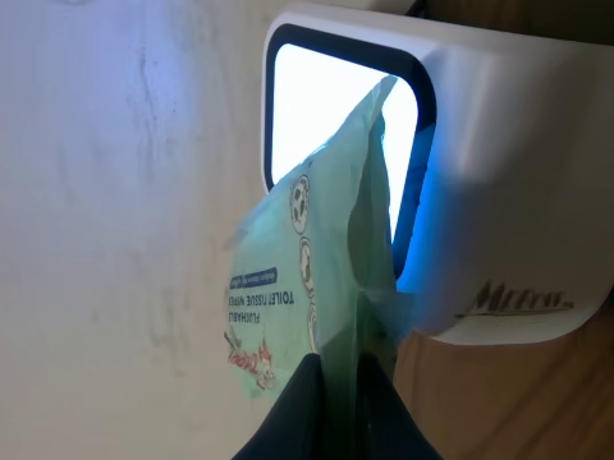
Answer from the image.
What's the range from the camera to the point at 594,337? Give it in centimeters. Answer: Depth: 12.8 cm.
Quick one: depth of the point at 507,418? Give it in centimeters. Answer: It's about 17.0 cm away.
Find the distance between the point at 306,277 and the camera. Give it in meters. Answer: The point at 306,277 sits about 0.103 m away.
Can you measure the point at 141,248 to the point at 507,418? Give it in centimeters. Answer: roughly 20.6 cm
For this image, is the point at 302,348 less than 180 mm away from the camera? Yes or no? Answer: yes
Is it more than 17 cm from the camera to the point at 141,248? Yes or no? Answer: yes
